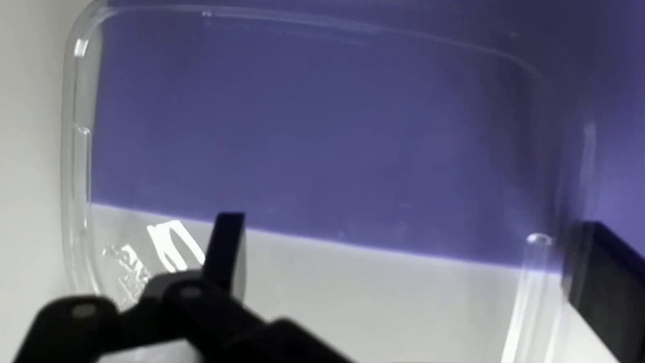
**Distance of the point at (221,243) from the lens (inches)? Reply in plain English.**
Its depth is about 5.4 inches.

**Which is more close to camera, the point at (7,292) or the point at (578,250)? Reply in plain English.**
The point at (578,250) is nearer the lens.

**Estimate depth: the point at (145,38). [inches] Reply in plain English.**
It's about 9.5 inches away.

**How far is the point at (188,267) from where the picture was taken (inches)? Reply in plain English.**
The camera is 9.1 inches from the point at (188,267).

